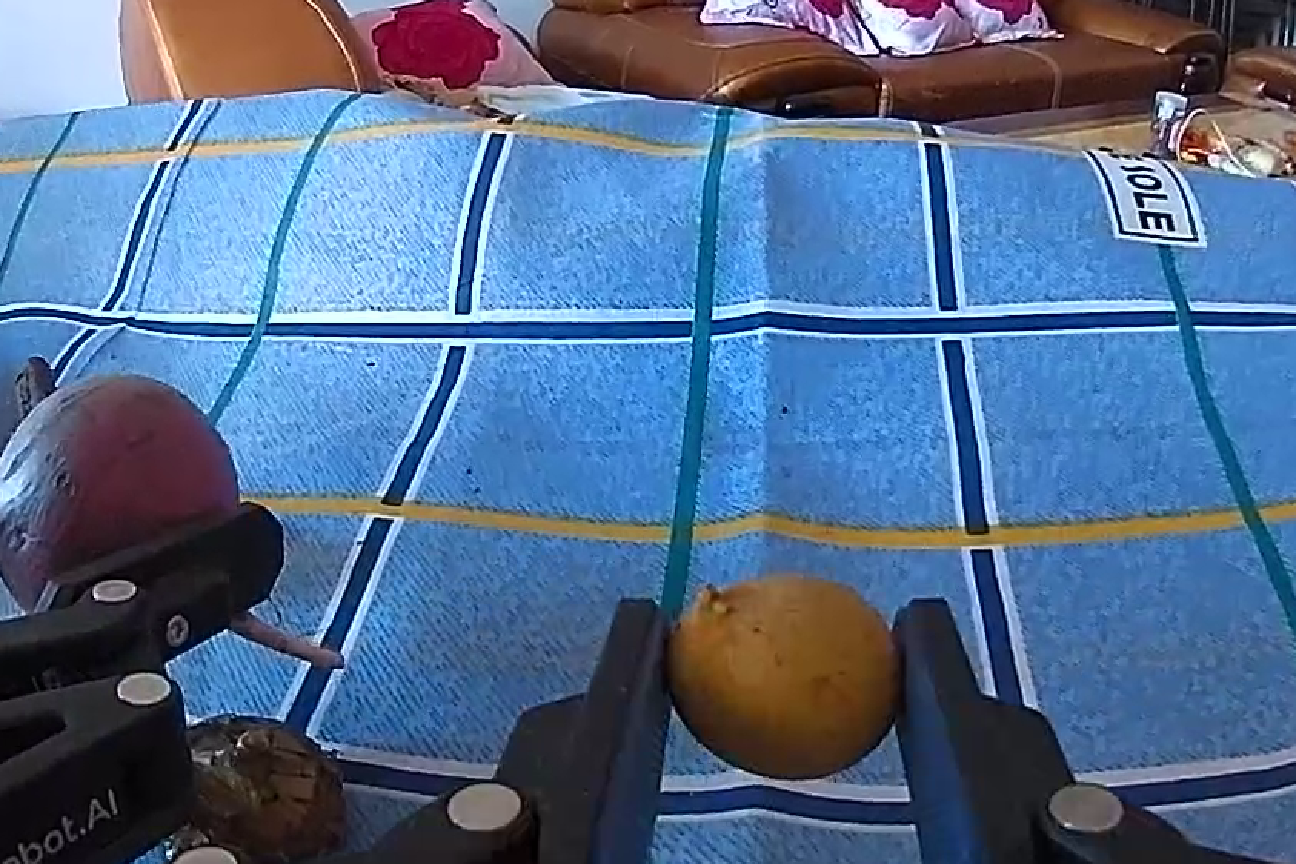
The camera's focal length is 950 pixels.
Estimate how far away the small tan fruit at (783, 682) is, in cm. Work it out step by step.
True size: about 2.4 cm
Endpoints: (783, 575), (783, 778)
Size in the image = 778 - 575 = 203 px
Distance = focal length * true size / size in the image = 950 * 2.4 / 203 = 11.2 cm
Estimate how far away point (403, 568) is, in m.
0.218
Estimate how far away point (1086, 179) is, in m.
0.315
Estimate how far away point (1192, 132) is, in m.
1.627
